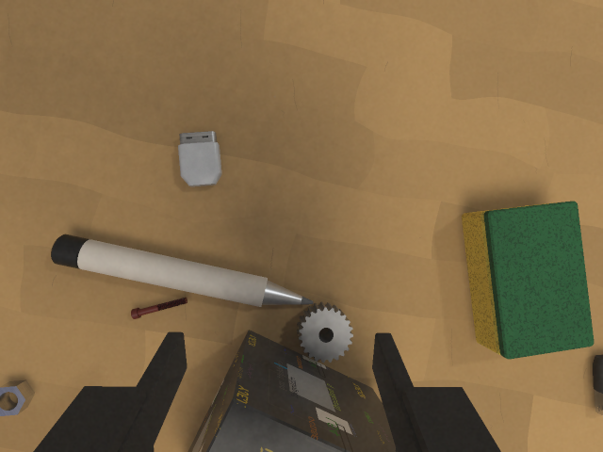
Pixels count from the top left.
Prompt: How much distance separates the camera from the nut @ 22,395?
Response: 19.8 cm

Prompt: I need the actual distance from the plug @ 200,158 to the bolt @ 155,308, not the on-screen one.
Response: 9.2 cm

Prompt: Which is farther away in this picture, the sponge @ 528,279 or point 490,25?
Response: Point 490,25

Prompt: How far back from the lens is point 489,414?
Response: 23.0 cm

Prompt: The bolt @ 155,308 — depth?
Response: 20.8 cm

